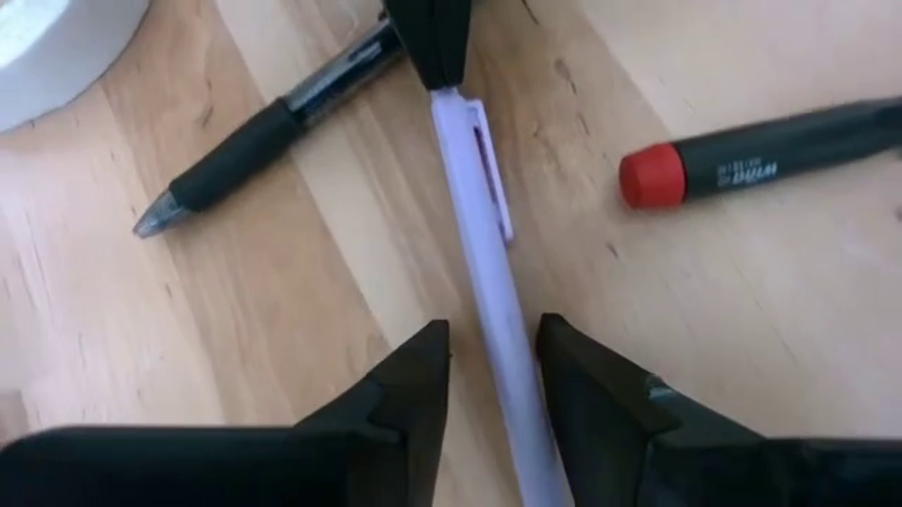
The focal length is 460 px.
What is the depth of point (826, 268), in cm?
9.4
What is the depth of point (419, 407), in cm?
6.5
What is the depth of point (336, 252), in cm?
10.9
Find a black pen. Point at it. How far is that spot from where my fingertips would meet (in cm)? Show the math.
Where the fingertips would meet: at (496, 333), depth ~ 10.9 cm
Black pen: at (251, 148), depth ~ 11.0 cm
Ahead = object depth - fingertip depth = 11.0 - 10.9 = 0.1 cm
Right of the fingertips ~ -5.9 cm
Down from the fingertips ~ -4.5 cm
Total distance = sqrt(ahead**2 + right**2 + down**2) = sqrt(0.1**2 + (-5.9)**2 + (-4.5)**2) = 7.4 cm
